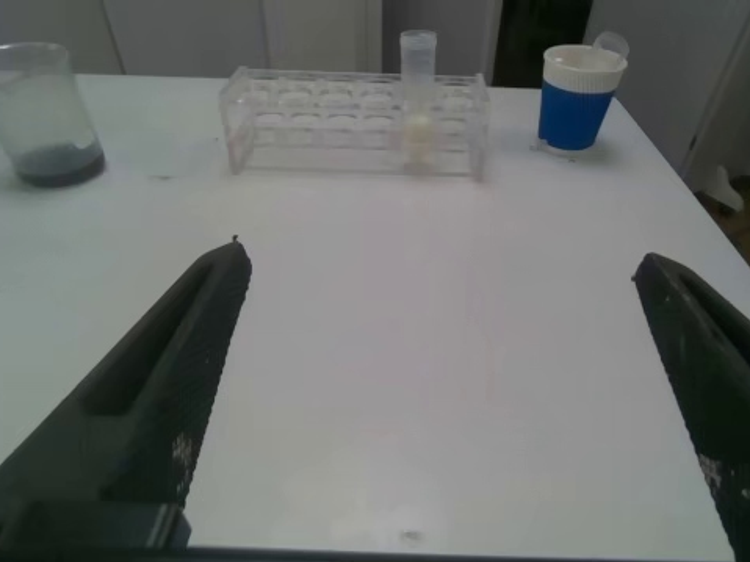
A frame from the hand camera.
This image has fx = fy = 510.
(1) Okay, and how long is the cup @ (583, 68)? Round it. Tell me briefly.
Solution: 10 cm or so.
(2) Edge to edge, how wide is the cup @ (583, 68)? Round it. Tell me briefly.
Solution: Around 7 cm, I'd say.
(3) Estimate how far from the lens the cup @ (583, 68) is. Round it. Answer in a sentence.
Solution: I'd estimate 51 cm.
